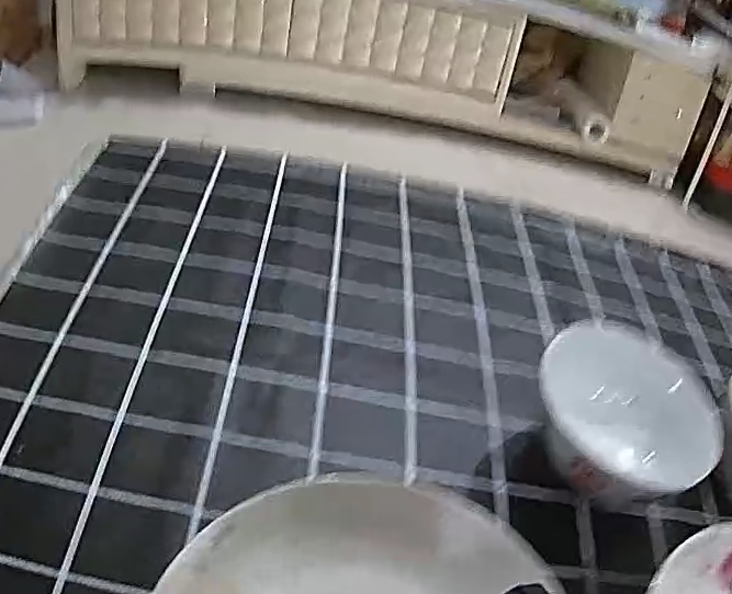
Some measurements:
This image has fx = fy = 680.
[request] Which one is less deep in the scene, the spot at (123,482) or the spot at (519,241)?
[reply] Looks like the spot at (123,482).
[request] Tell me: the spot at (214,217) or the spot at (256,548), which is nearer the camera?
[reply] The spot at (256,548) is in front.
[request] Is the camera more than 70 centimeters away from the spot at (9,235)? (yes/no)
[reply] yes
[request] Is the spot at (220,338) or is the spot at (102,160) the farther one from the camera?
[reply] Looks like the spot at (102,160).
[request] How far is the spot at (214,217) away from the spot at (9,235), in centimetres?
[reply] About 80.8 centimeters.
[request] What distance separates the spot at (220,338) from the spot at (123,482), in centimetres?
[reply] The distance is about 11.3 centimeters.
